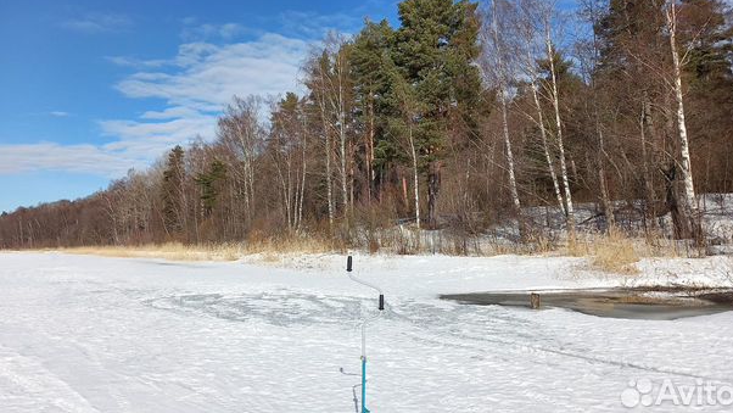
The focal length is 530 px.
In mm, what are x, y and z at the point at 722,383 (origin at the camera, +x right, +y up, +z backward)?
(3239, -1606, -4822)

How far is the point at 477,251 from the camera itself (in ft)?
68.0

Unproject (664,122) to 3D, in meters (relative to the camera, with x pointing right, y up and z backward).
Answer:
(11.44, 3.23, -20.31)

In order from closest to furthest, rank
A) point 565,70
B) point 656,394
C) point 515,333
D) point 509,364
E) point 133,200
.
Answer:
point 656,394, point 509,364, point 515,333, point 565,70, point 133,200

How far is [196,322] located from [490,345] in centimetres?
495

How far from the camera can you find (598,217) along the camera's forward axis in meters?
25.2

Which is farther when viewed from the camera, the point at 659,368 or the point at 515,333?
the point at 515,333

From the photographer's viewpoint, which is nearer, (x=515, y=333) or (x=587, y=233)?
(x=515, y=333)

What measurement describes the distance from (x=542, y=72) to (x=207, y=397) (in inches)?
820

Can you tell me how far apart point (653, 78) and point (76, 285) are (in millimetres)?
19608

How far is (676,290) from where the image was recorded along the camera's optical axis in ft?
37.8

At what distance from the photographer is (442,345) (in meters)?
6.78

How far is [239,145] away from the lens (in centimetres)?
4803

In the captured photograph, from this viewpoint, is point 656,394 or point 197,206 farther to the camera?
point 197,206

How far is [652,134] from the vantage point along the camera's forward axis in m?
19.1

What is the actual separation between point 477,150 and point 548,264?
15876 millimetres

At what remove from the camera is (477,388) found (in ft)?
16.4

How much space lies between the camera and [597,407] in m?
4.34

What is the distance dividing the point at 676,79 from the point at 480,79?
37.6 ft

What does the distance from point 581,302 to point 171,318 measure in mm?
7773

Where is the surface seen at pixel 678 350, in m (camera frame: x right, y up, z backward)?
(3.51, -1.62, -5.95)

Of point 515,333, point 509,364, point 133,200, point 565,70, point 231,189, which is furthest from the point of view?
point 133,200

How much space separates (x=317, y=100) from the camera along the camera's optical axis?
3541cm
